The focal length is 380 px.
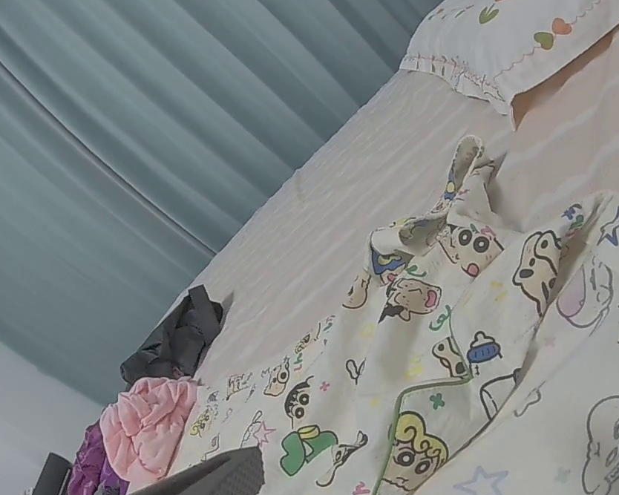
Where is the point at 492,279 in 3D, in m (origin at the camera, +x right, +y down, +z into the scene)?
(0.105, 0.019, 0.206)

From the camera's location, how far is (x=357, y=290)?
33.2 cm

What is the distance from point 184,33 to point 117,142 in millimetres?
549

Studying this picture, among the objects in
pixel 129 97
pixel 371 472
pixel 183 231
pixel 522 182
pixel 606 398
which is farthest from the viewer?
pixel 183 231

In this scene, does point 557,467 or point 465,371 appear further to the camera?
point 465,371

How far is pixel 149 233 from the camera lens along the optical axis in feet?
6.12

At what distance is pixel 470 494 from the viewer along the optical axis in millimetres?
154

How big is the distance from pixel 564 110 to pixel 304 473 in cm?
38.5

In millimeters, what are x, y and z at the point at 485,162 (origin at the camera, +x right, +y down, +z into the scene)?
(156, -80, 318)

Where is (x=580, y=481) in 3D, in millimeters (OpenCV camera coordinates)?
(100, 94, 109)

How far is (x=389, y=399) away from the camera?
22.4cm

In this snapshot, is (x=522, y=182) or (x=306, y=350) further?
(x=306, y=350)

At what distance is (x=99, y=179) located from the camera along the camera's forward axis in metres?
1.75

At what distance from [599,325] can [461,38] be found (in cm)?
45.0

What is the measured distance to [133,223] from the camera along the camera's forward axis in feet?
6.05

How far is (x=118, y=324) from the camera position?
2188 mm

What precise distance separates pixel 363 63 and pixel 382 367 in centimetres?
144.1

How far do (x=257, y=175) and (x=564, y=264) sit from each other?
1.59 m

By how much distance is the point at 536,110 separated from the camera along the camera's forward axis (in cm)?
33.2

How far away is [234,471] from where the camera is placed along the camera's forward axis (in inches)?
3.36

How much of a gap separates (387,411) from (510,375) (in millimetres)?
76

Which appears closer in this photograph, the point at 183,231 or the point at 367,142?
the point at 367,142

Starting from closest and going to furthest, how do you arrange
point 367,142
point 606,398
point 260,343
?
point 606,398 → point 260,343 → point 367,142
